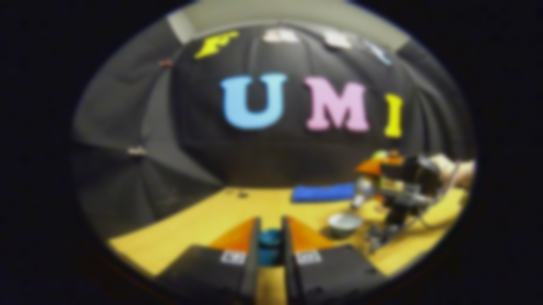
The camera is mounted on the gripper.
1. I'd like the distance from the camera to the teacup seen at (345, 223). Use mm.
250 mm.
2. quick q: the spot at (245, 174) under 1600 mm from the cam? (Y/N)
Y.
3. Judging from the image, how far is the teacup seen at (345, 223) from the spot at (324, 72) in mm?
792 mm.
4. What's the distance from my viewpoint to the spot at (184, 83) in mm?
555 mm.
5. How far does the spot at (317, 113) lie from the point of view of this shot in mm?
632 mm.
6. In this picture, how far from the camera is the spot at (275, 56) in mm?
581 mm.
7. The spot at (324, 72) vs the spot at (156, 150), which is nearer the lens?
The spot at (156, 150).
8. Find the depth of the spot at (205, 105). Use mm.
596 mm.
